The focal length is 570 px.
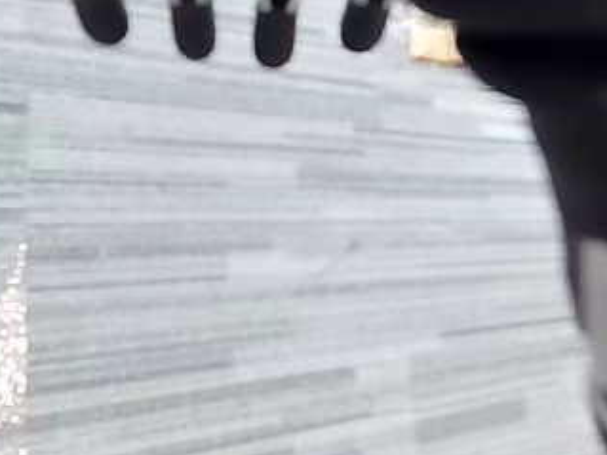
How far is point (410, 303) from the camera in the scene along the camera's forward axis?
31.93 inches

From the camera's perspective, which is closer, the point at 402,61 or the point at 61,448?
the point at 61,448

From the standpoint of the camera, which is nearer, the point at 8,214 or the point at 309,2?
the point at 8,214

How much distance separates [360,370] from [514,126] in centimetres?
49.6

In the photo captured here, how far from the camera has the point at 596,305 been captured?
19.2cm

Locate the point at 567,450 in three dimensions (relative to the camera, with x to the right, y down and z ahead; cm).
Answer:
(39.9, 33.3, 95.1)

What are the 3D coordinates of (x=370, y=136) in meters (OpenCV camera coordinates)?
(0.092, -0.129, 0.804)

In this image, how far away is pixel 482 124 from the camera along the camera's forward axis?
3.055ft

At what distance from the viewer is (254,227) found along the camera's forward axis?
69.3 cm

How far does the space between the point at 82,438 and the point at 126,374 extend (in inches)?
2.74

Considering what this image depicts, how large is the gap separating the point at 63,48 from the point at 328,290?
426 mm

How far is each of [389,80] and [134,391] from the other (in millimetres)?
539

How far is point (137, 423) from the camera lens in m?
0.603

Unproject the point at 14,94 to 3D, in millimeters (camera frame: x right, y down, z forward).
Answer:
(-300, -138, 565)

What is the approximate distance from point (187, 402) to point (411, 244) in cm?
37.4

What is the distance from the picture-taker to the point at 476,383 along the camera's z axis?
0.861 meters

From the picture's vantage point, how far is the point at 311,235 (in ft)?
2.416

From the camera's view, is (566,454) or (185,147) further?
(566,454)

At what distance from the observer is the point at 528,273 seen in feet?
3.115

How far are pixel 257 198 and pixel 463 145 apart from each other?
37.8 cm

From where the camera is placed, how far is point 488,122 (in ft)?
3.086
